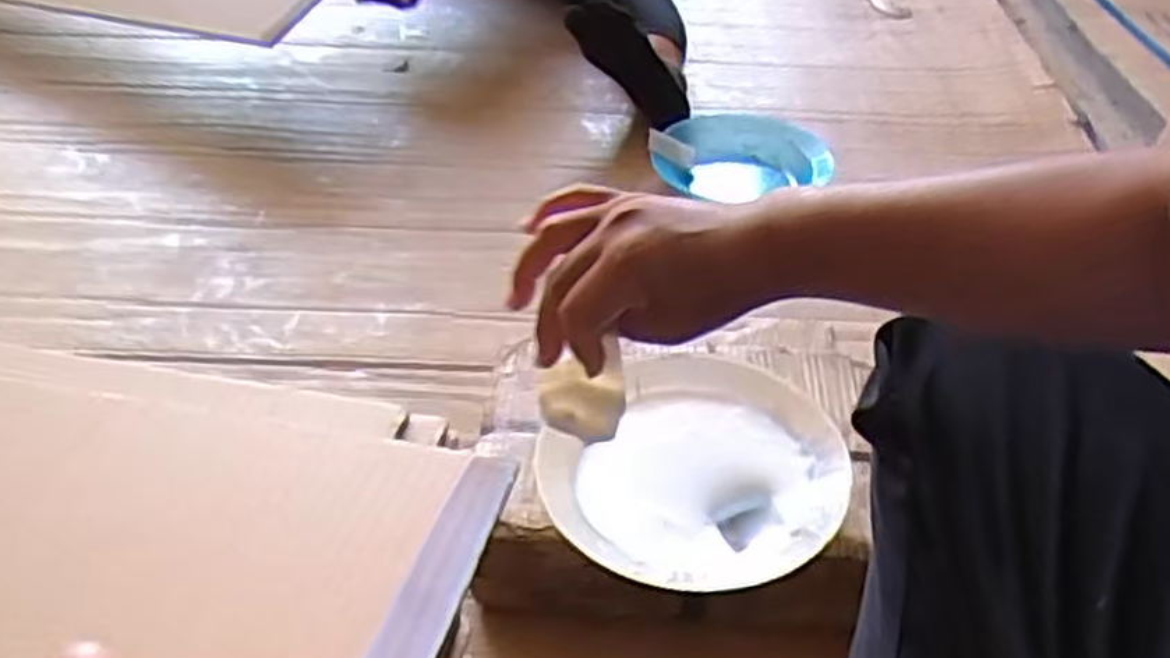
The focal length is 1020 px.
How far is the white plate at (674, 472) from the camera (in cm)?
73.5
